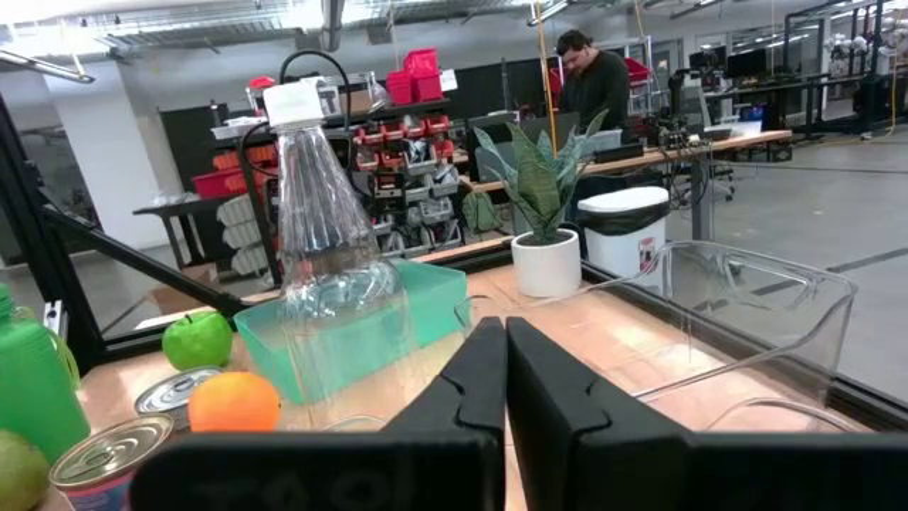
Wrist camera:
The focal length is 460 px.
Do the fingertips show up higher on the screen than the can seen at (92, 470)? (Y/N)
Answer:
Y.
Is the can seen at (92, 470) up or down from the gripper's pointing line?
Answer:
Down.
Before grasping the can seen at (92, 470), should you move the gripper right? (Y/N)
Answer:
N.
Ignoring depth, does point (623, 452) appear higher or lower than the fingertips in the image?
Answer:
Lower.
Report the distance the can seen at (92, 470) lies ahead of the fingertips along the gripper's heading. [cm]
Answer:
Approximately 18.1 cm.
